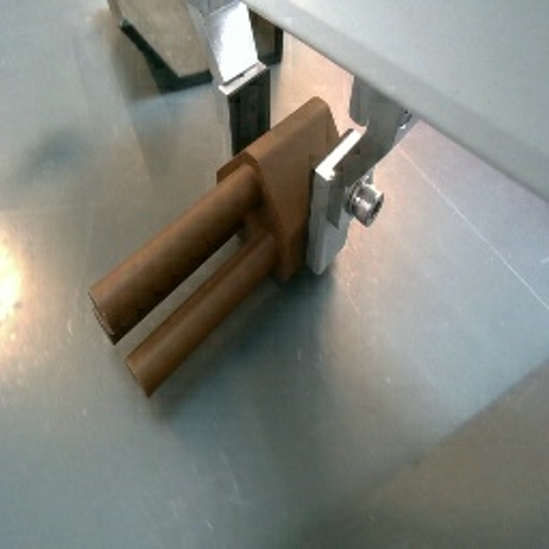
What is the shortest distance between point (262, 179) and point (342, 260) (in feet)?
0.171

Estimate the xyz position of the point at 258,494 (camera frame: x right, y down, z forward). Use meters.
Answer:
(-0.003, 0.051, 0.103)

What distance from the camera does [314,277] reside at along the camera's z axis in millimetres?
145

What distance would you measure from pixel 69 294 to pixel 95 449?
5.3cm

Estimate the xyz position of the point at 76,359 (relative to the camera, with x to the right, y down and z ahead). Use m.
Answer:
(-0.071, 0.024, 0.123)

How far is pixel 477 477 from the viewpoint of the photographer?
0.089 metres

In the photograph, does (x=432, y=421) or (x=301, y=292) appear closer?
(x=432, y=421)

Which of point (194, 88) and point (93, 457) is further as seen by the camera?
point (194, 88)

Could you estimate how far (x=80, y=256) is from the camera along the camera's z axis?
14.7 centimetres

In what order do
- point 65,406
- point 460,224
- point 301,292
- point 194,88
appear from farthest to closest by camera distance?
1. point 194,88
2. point 460,224
3. point 301,292
4. point 65,406

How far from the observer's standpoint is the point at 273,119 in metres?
0.204

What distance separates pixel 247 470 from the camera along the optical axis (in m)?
0.106

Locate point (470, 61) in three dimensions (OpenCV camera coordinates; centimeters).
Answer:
(3.7, -2.9, 6.0)

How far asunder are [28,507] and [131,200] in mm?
104

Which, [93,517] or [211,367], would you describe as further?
[211,367]

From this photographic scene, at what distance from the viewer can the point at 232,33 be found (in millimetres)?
128

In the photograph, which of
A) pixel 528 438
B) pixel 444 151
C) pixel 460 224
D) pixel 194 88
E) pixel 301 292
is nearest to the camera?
pixel 528 438

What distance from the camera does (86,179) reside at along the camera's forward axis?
17.2cm

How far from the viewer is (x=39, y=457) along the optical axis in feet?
0.346

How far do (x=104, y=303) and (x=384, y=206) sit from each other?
133 millimetres

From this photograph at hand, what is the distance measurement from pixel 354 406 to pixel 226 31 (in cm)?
11.5

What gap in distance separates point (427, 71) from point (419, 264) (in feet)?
0.317

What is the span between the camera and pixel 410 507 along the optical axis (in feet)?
0.289
